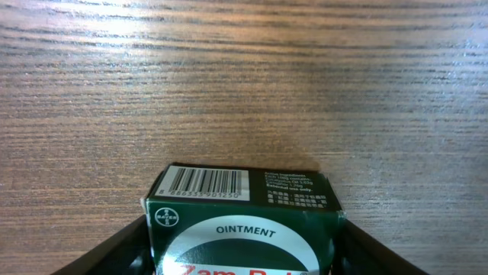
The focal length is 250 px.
Is the fingertip distance to the ointment box located at 242,230 shorter than 40 mm?
A: Yes
B: No

A: Yes

